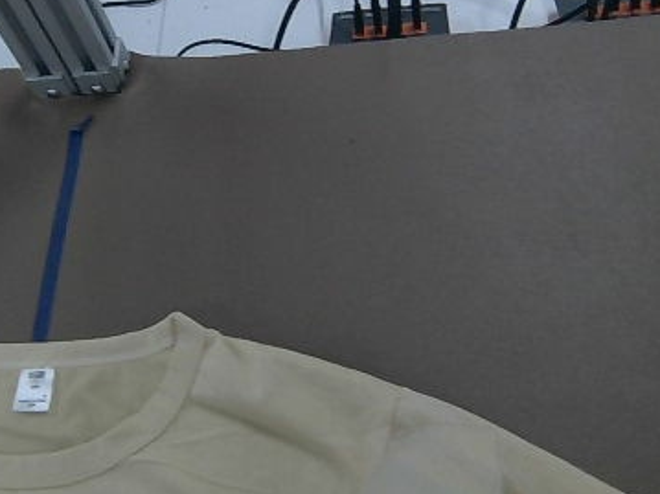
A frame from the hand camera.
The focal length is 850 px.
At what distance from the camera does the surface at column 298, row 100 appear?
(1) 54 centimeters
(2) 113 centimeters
(1) 54 centimeters
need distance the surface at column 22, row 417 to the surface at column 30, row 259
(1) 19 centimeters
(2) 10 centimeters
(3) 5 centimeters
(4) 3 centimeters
(2) 10 centimeters
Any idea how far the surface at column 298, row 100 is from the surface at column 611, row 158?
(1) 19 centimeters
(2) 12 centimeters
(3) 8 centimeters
(1) 19 centimeters
